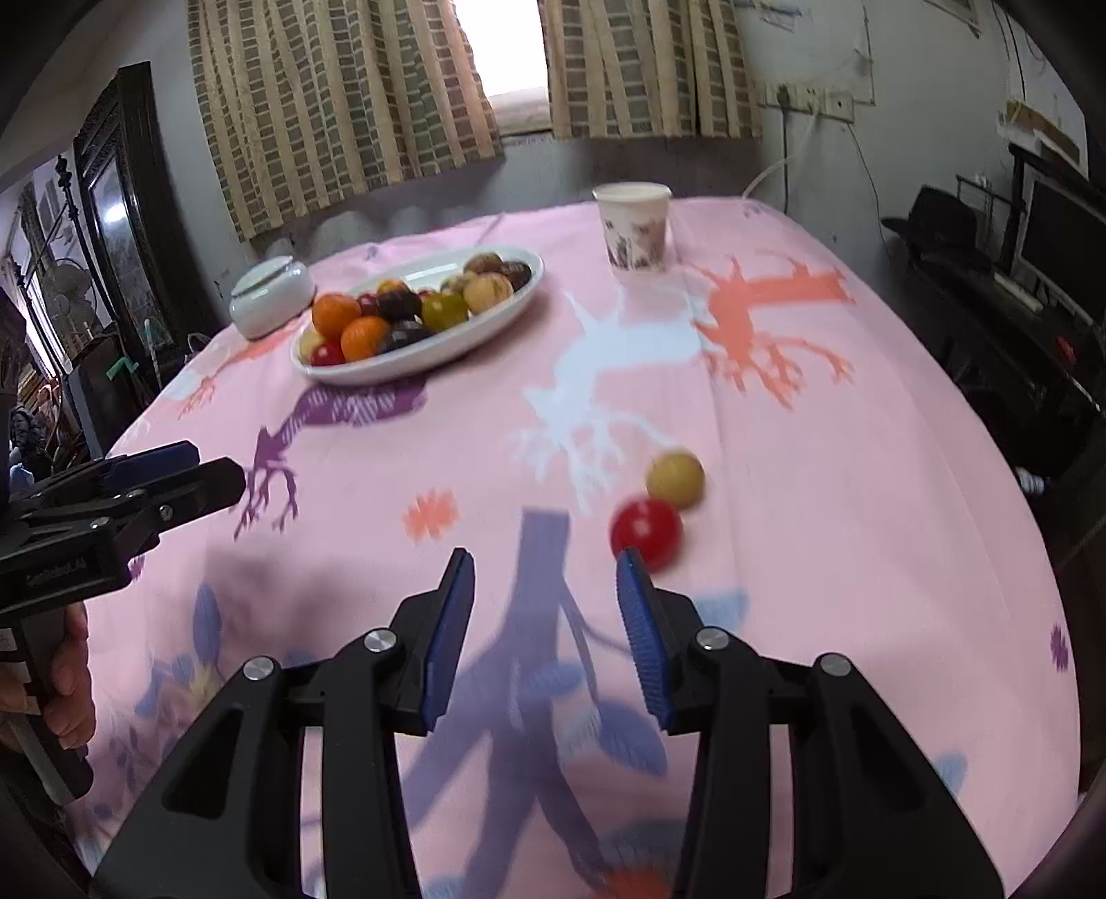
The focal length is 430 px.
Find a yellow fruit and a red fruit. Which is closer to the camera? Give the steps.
Yellow fruit: at (676, 479), depth ≈ 18.3 cm
Red fruit: at (647, 531), depth ≈ 16.2 cm
Depths: 16.2 < 18.3
Answer: red fruit
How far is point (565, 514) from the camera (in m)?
0.204
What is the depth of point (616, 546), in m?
0.171
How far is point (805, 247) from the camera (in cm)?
36.1
